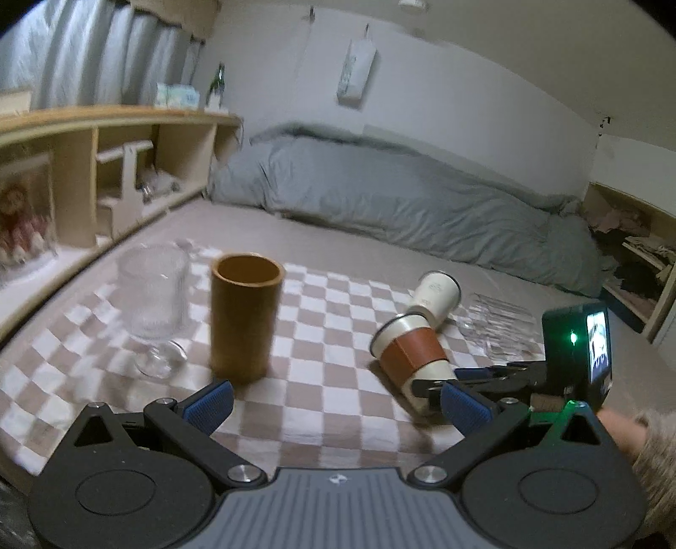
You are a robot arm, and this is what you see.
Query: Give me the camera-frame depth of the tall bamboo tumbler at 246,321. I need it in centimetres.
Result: 27.7 centimetres
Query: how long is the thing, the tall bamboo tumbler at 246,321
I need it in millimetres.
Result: 138 millimetres
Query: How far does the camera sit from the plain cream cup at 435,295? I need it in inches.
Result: 18.9 inches
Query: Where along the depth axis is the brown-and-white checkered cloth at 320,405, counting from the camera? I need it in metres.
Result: 0.319 metres
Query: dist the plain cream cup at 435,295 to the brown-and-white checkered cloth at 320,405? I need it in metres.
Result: 0.264 metres
